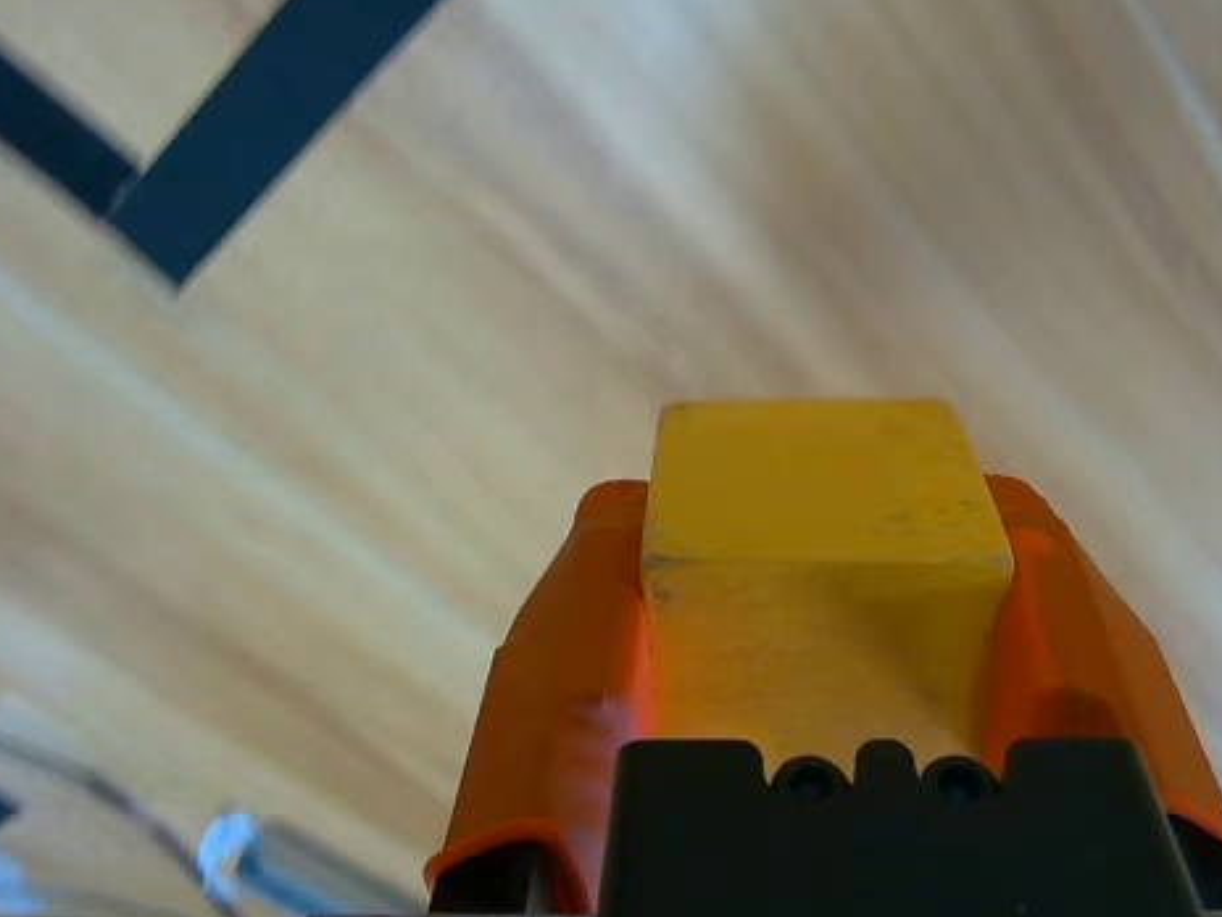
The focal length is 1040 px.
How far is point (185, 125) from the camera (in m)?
0.205
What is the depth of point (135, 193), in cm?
21.3
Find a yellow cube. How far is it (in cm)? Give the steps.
Location: (825, 554)
Endpoints: (643, 586), (1007, 586)
Size in the image = 1007 - 643 = 364 px
Physical size ≈ 4.2 cm
Distance = focal length * physical size / size in the image = 1040 * 4.2 / 364 = 12.0 cm
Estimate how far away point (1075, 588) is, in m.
0.116
